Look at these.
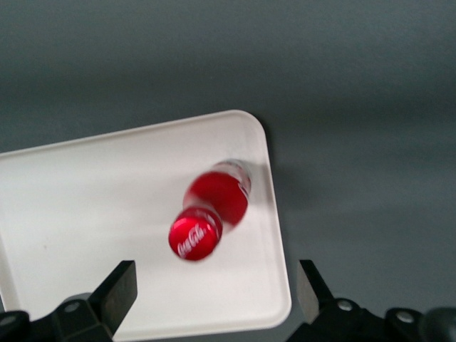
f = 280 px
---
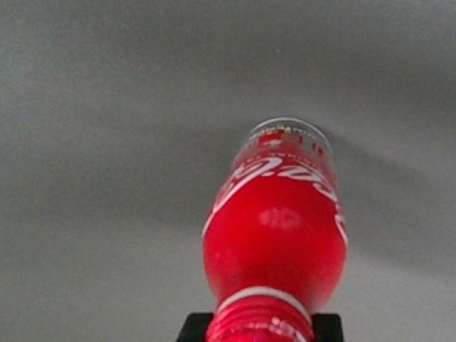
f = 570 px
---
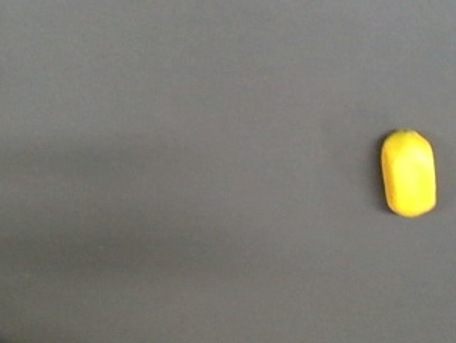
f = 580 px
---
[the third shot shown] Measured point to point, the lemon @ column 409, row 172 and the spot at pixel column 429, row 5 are 5.8 inches apart.
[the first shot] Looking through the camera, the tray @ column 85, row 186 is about 13.3 inches away.
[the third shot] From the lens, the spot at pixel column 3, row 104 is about 21.8 inches away.
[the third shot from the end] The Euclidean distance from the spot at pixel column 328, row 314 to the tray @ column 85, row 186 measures 12.9 inches.
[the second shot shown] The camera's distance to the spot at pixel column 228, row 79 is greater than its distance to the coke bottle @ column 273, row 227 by 5.0 inches.
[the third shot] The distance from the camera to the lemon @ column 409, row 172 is 20.3 inches.
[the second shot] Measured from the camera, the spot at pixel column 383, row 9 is 10.8 inches away.
